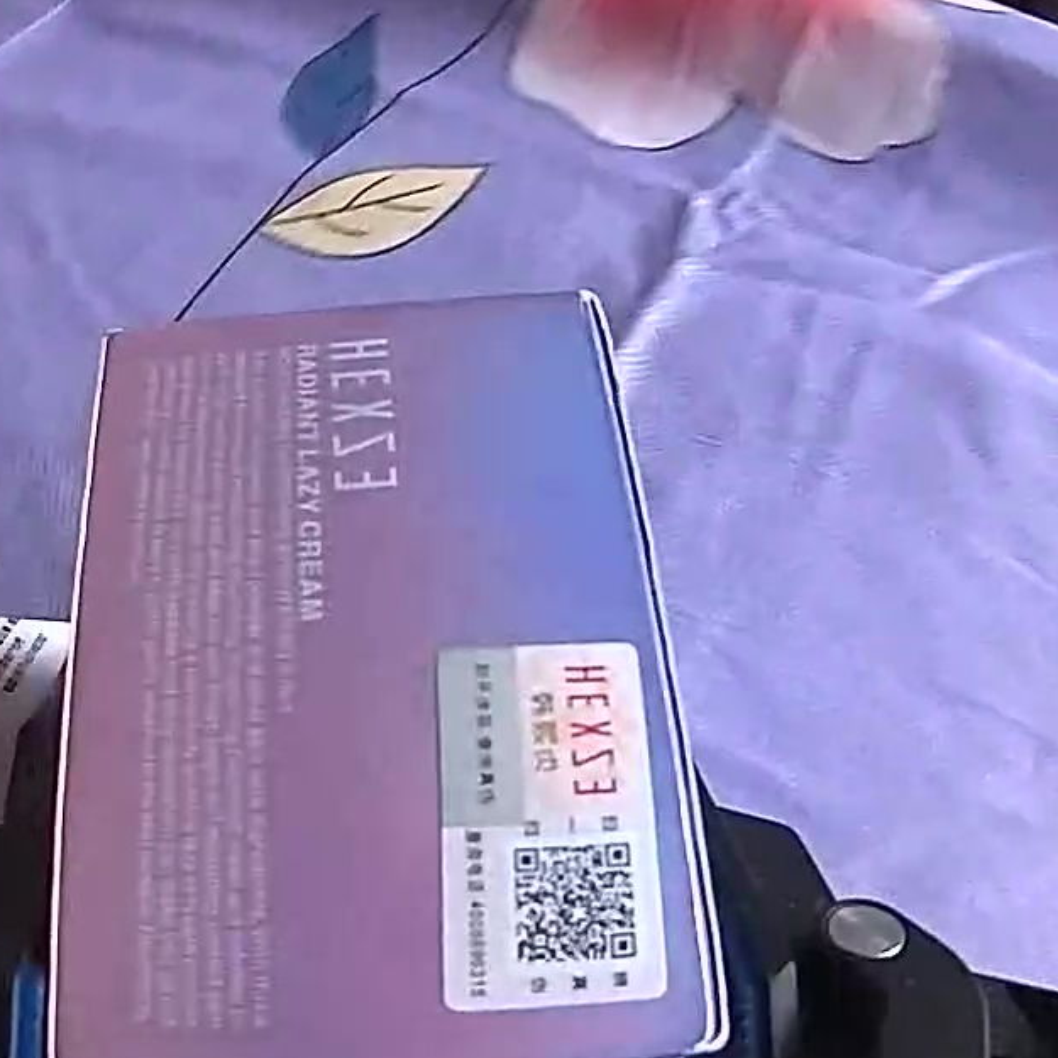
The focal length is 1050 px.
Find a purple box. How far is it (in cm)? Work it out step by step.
Location: (378, 772)
Opposite edges: (67, 719), (670, 675)
Size in the image = sqrt((670 - 67)^2 + (719 - 675)^2) = 605 px
Physical size: about 5.0 cm
Distance = focal length * physical size / size in the image = 1050 * 5.0 / 605 = 8.7 cm
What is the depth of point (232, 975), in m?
0.07
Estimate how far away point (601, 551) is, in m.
0.09
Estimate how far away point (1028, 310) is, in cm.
18.6
